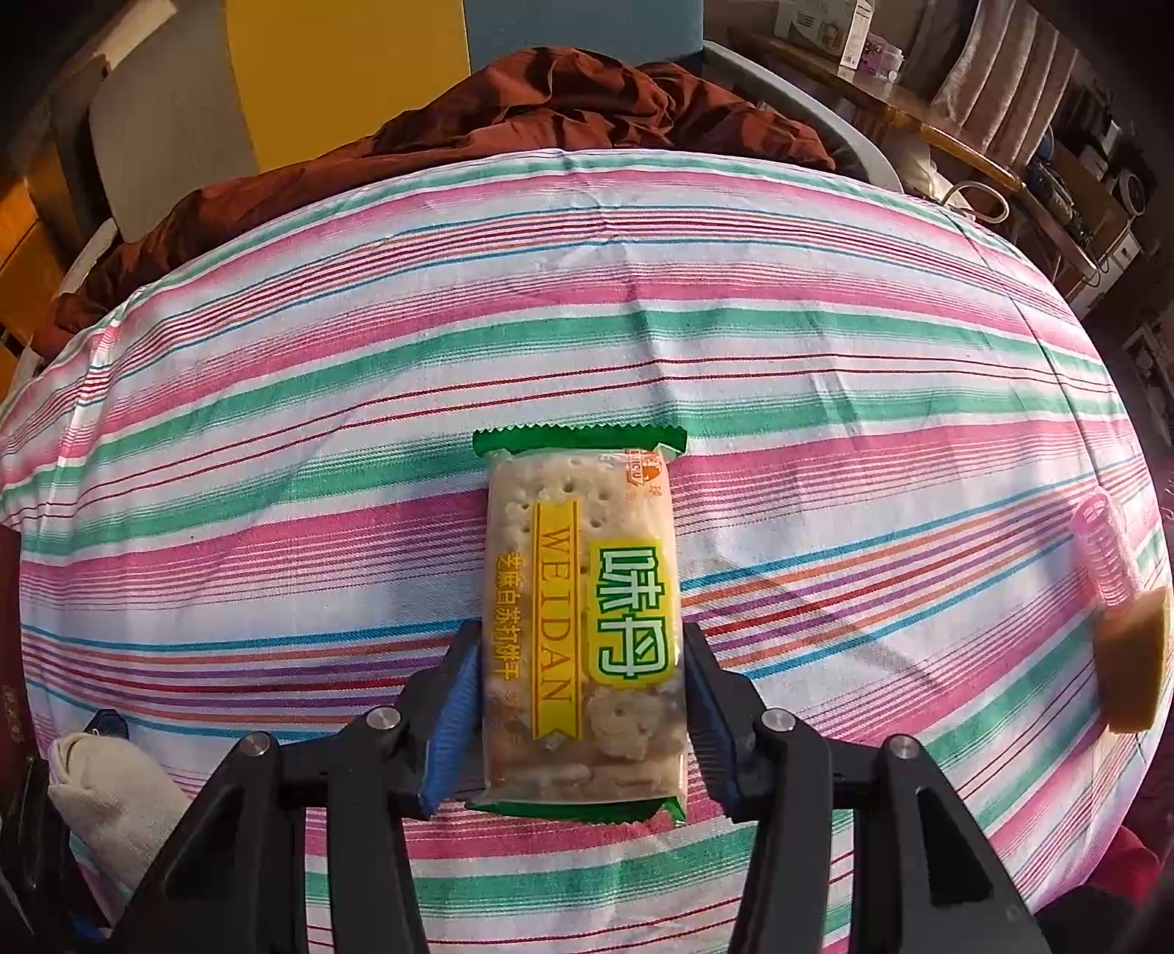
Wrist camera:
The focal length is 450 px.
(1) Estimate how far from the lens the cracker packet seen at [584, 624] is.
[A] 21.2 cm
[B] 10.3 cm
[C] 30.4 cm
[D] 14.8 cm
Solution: B
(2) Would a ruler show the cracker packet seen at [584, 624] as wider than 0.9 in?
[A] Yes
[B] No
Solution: A
